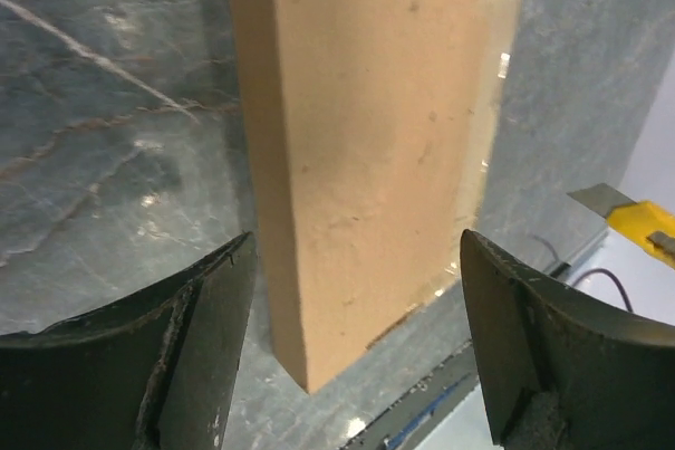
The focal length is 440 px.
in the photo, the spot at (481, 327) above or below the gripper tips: below
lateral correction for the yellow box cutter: right
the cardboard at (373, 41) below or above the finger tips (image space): above
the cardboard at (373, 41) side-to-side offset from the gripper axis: right 0.006 m
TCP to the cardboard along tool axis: 0.054 m
